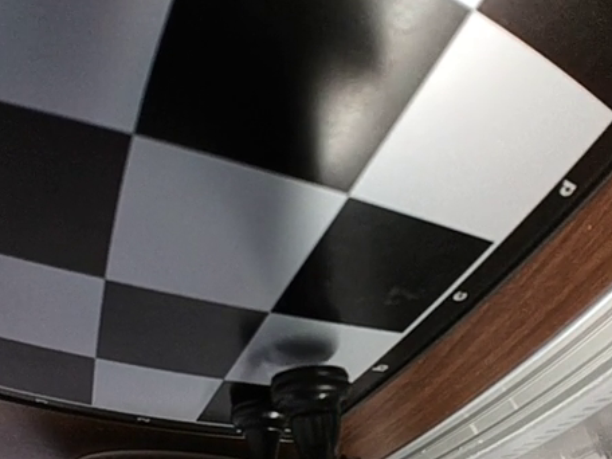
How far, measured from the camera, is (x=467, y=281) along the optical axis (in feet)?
0.280

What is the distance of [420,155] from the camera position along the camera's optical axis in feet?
0.203

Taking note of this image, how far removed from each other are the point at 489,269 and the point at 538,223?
14 millimetres

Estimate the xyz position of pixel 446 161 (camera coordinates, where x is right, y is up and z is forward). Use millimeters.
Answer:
(20, 10, 63)

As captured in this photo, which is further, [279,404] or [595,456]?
[595,456]

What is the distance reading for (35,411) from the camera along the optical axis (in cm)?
15.3

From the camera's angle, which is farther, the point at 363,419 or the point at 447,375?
the point at 363,419

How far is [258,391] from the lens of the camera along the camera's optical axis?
11.2cm

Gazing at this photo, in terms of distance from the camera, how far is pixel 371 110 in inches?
2.20

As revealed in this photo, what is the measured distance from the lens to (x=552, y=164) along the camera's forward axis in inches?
2.56

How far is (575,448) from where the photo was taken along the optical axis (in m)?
0.325

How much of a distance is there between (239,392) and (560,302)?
104 mm

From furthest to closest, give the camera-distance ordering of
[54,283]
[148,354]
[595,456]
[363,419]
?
[595,456] → [363,419] → [148,354] → [54,283]

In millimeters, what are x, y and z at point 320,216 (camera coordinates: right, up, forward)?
(2, 2, 69)

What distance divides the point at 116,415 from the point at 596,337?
0.585ft

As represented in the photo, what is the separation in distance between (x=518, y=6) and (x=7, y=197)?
0.247 ft

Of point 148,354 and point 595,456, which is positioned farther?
point 595,456

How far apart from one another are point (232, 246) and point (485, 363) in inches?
4.92

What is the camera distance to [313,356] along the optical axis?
3.96 inches

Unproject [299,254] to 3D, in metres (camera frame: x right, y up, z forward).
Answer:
(-0.001, -0.004, 0.075)

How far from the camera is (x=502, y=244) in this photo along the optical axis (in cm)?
7.9

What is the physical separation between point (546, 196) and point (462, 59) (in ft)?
0.108

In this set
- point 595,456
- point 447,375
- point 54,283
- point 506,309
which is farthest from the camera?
point 595,456
